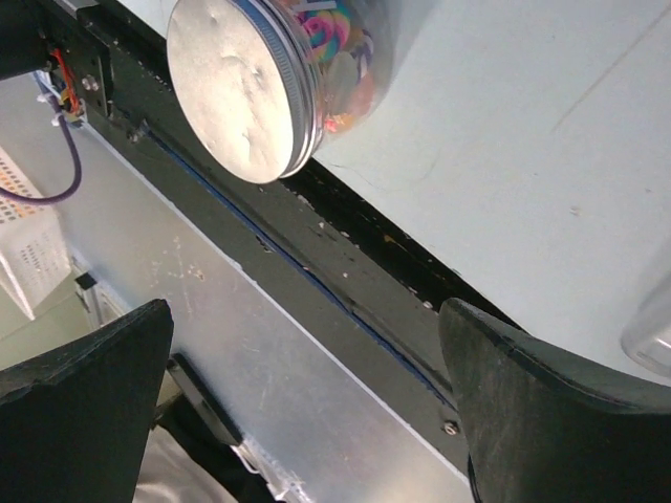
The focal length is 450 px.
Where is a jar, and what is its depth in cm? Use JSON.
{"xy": [281, 62], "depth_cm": 16.1}
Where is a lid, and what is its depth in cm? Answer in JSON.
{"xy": [238, 72], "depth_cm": 17.7}
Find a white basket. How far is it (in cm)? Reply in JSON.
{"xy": [9, 231], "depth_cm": 63.7}
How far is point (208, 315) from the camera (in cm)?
51.0
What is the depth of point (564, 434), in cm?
7.5
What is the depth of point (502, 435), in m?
0.099
